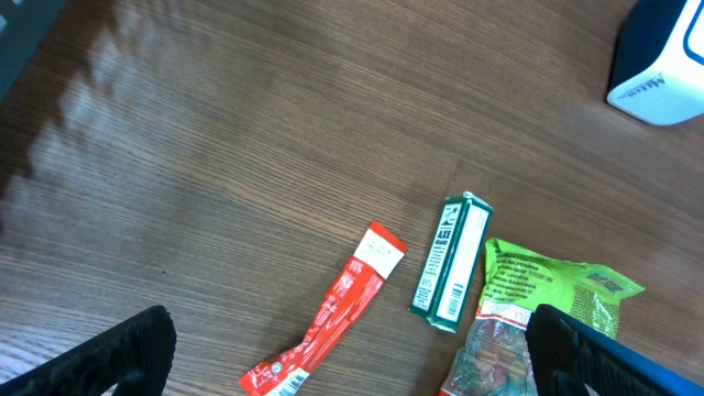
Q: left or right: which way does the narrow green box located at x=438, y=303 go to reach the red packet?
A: left
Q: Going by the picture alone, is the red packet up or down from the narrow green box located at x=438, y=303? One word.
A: down
